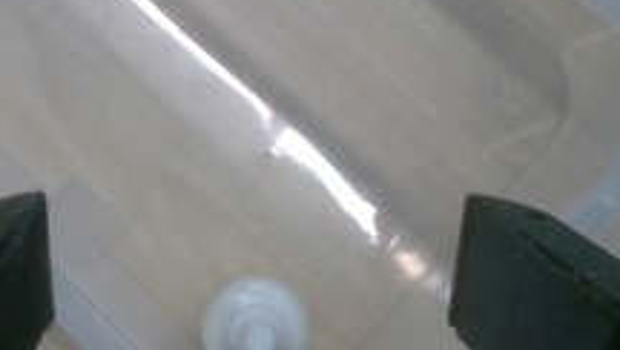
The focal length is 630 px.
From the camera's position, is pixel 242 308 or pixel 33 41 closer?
pixel 242 308

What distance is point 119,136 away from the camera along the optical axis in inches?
9.23

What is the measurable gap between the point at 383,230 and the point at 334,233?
1.8 cm

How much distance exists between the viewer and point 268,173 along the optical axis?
240 millimetres

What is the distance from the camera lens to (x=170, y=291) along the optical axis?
0.746ft

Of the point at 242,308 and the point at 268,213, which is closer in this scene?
the point at 242,308

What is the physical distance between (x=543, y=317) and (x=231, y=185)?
0.534 feet

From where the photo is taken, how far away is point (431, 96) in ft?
0.833

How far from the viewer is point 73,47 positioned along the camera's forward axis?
0.780 feet

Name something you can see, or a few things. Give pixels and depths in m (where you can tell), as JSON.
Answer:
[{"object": "small white round cap", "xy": [254, 328]}, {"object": "box", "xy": [190, 61], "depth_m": 0.243}]

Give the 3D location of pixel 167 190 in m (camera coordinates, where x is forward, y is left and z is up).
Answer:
(0.234, 0.054, -0.006)

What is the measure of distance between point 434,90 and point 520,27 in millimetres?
43

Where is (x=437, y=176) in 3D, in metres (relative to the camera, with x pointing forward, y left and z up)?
(0.249, -0.047, -0.001)

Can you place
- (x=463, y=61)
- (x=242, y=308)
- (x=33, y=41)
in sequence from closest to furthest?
(x=242, y=308), (x=33, y=41), (x=463, y=61)

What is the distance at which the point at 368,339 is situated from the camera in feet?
0.771

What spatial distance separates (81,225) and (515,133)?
169 mm

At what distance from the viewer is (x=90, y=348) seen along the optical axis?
0.131m

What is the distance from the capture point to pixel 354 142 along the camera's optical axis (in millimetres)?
247
